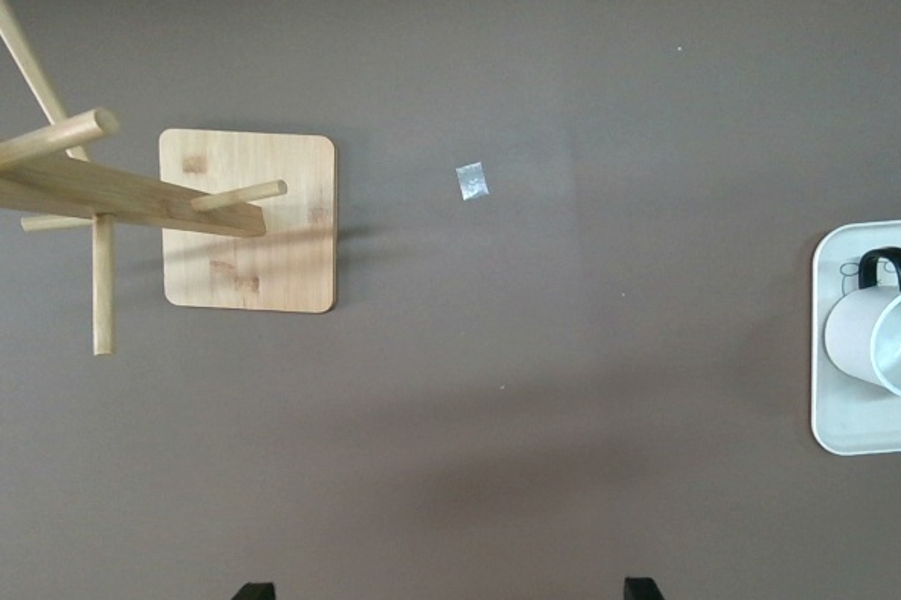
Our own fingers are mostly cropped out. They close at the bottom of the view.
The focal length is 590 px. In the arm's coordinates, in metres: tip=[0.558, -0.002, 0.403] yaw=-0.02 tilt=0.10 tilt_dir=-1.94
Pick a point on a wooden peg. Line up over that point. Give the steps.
Wooden peg: at (275, 189)
Going straight down, the gripper lands at: (495, 357)
Error right in the picture: about -0.138 m
Error up in the picture: about 0.140 m
Picture right, in the arm's axes = (cos(yaw), sin(yaw)) = (cos(-0.02), sin(-0.02)) = (1.000, -0.020)
Picture up, in the arm's axes = (-sin(yaw), cos(yaw)) = (0.020, 1.000)
Move = error right * picture right + error up * picture up = -0.138 * (1.000, -0.020) + 0.140 * (0.020, 1.000) = (-0.135, 0.143) m
New position = tip + move = (0.558, -0.002) + (-0.135, 0.143) = (0.423, 0.141) m
Distance to move = sqrt((-0.135)^2 + 0.143^2) = 0.197 m
Lined up to begin with (within 0.02 m)? 0.197 >= 0.02, so no
